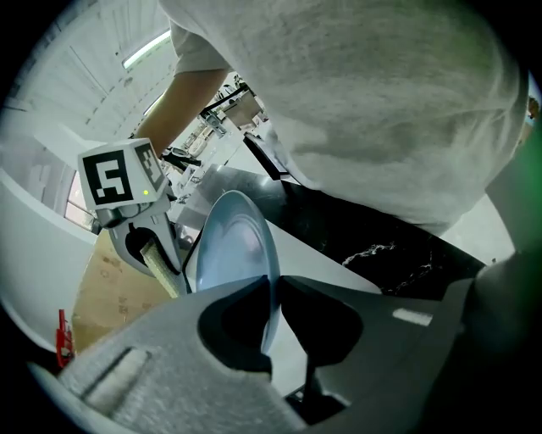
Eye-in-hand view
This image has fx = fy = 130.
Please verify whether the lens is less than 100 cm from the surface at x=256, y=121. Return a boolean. false
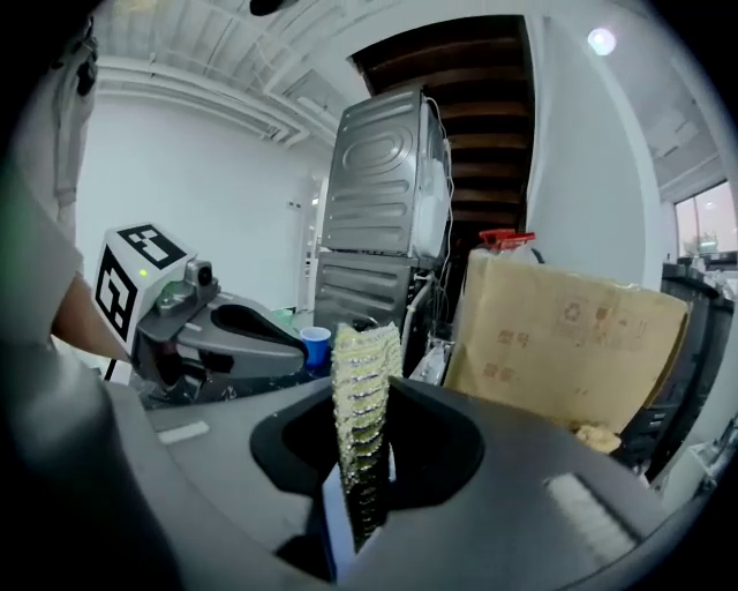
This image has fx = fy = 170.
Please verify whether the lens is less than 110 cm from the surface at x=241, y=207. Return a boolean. false
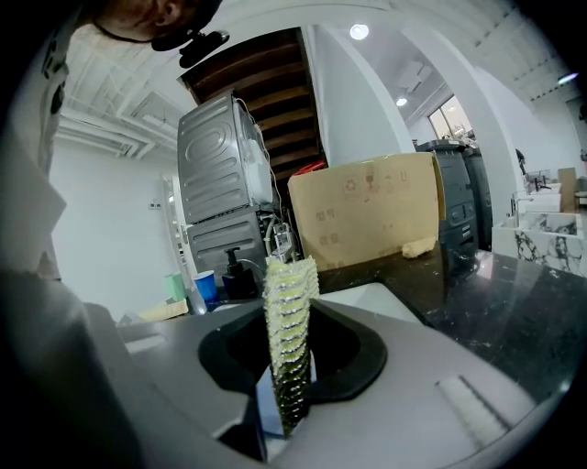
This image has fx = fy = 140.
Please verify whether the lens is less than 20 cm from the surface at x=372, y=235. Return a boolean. false
